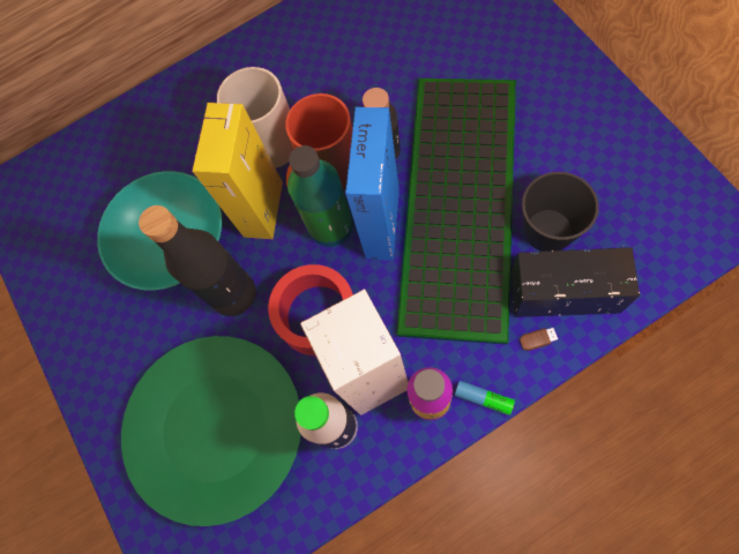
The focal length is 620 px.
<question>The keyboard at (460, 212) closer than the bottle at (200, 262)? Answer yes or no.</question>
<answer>No</answer>
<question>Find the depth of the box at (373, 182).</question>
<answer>About 601 mm</answer>
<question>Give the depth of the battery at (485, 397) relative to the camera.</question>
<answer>About 694 mm</answer>
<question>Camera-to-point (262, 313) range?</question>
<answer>About 771 mm</answer>
